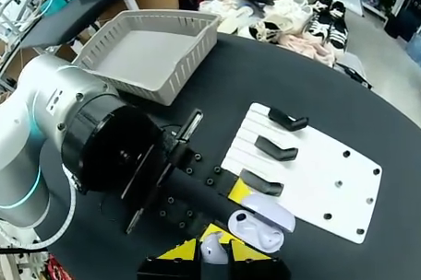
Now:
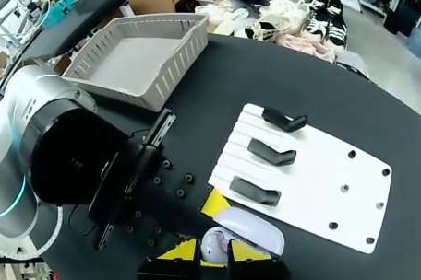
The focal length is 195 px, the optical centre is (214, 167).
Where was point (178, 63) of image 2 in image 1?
[190, 60]
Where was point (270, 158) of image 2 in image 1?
[274, 154]
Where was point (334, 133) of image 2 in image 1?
[332, 134]
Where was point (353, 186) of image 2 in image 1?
[346, 182]
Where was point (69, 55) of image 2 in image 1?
[71, 44]
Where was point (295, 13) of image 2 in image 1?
[299, 14]
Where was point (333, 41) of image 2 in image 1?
[334, 44]
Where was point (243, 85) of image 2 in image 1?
[249, 84]
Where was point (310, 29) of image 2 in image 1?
[312, 30]
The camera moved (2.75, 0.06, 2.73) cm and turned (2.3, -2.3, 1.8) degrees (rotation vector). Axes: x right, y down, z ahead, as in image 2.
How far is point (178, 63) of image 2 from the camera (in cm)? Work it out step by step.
In image 1: (190, 60)
Lens distortion: too large to triangulate
Depth by eye ≈ 33.0 cm
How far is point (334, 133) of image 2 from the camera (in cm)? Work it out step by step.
In image 1: (332, 134)
Lens distortion: too large to triangulate
Depth by eye ≈ 28.8 cm
